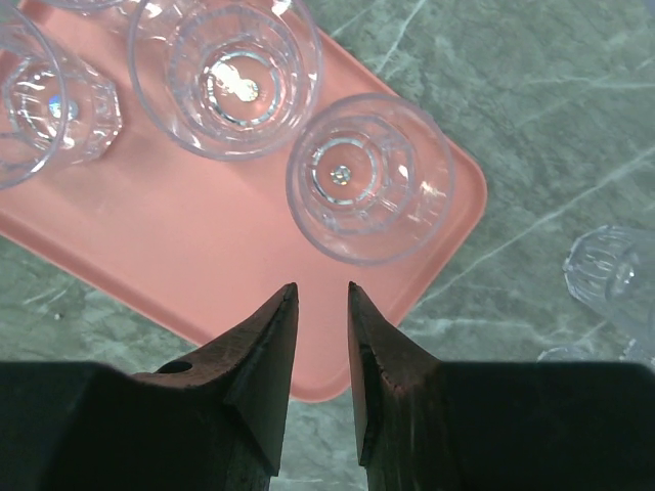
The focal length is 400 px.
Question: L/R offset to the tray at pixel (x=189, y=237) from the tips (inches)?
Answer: left: 3.8

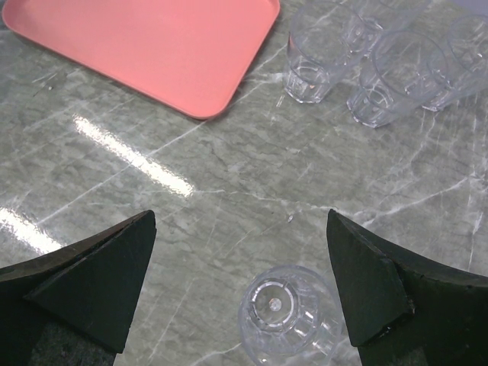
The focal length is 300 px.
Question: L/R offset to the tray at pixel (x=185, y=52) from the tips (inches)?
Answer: left: 3.2

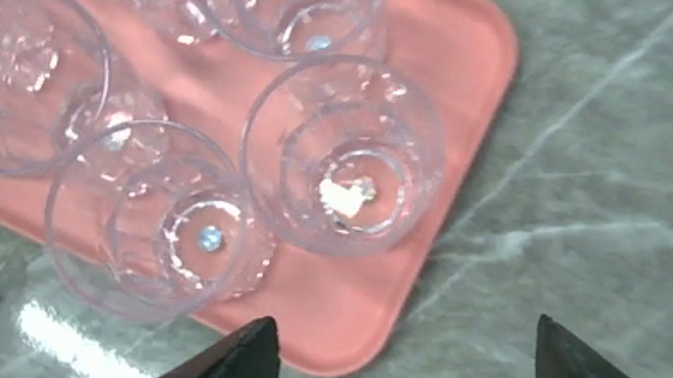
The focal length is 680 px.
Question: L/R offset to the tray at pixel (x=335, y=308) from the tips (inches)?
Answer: left: 1.7

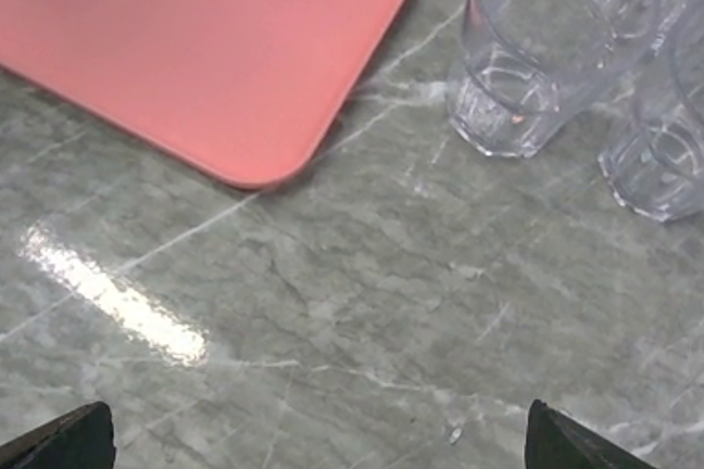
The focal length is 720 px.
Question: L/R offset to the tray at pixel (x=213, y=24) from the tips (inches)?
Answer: left: 2.6

